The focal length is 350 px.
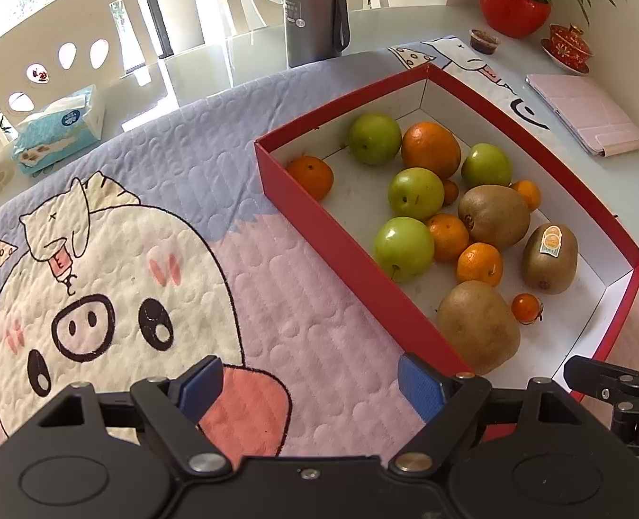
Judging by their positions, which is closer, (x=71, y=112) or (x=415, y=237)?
(x=415, y=237)

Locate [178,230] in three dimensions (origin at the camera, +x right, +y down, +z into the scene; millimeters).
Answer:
(-124, -26, 295)

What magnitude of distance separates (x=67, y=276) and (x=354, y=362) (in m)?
0.27

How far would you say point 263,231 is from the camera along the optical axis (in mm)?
295

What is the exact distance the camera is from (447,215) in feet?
0.90

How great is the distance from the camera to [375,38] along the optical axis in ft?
1.60

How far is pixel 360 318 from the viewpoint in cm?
26.1

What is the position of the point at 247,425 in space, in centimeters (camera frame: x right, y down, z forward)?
(-5.0, 11.5, 22.4)

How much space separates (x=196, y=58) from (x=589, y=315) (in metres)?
0.61

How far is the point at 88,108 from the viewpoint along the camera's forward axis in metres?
0.35

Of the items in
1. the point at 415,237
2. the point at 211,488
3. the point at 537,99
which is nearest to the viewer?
the point at 211,488

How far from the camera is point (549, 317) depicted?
26.0cm

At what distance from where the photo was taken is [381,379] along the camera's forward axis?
0.24m

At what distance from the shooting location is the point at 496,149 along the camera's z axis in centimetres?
28.8

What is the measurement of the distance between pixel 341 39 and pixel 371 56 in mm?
44

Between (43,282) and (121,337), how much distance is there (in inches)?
4.69

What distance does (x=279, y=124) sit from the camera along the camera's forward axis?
351 millimetres

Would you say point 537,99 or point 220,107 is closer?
point 220,107

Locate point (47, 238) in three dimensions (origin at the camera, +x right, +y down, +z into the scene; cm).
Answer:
(-28.3, -2.6, 29.0)

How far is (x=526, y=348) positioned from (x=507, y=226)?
101 millimetres

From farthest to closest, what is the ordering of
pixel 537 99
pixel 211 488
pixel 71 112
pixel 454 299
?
1. pixel 537 99
2. pixel 71 112
3. pixel 454 299
4. pixel 211 488

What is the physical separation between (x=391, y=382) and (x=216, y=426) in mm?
130

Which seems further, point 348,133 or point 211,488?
point 348,133
